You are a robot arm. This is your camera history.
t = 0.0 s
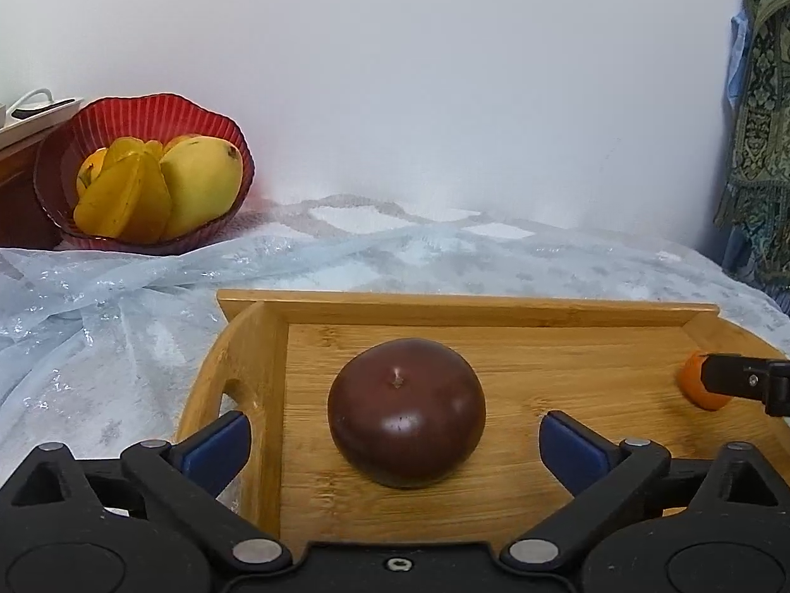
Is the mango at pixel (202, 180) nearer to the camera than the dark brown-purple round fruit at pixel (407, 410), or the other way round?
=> The dark brown-purple round fruit.
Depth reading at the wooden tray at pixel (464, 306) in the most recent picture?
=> 11.6 inches.
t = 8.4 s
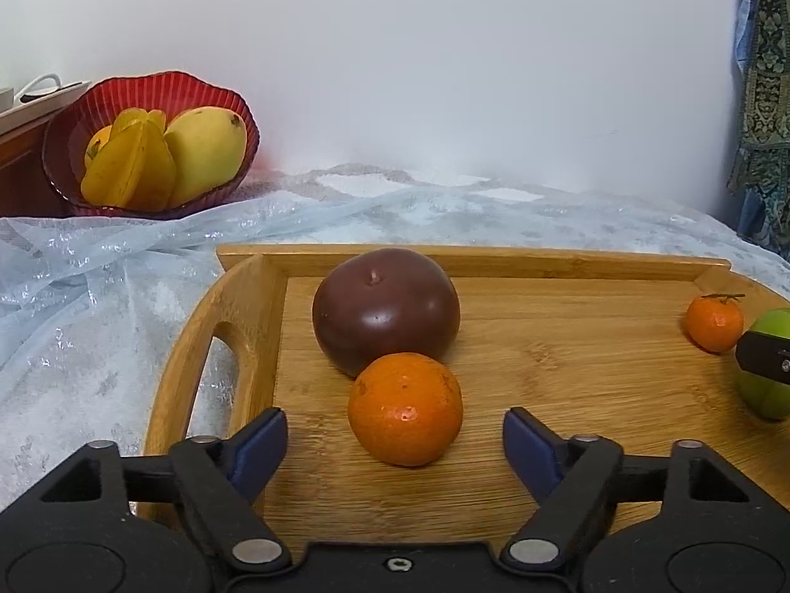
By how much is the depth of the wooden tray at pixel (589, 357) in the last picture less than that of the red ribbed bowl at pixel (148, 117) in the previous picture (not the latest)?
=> 8.0 inches.
